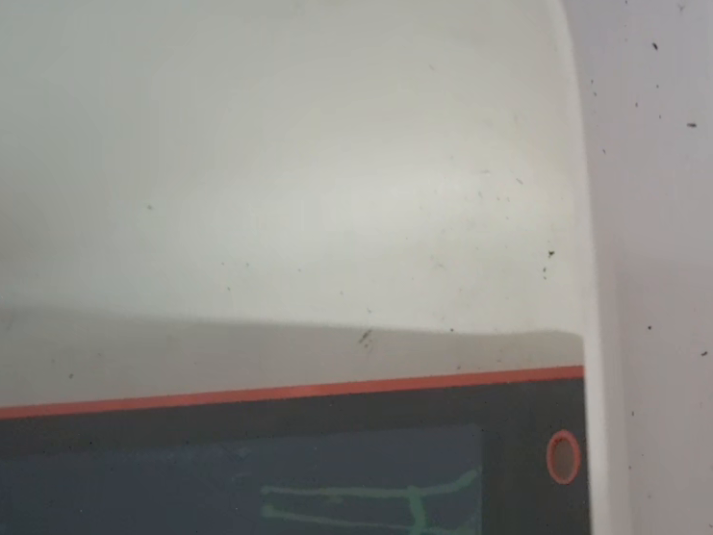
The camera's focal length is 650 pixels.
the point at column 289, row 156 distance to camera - 15.7cm
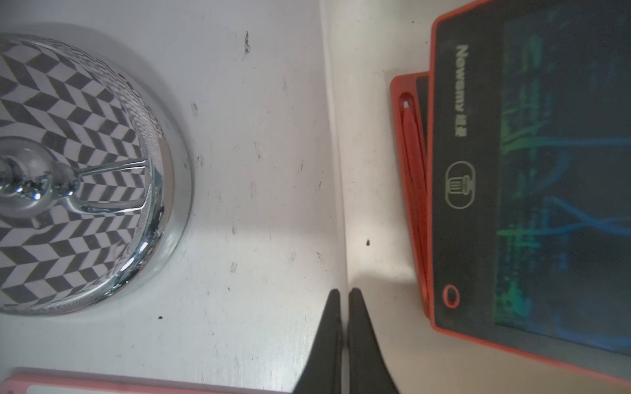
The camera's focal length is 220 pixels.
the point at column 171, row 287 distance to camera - 15.5cm
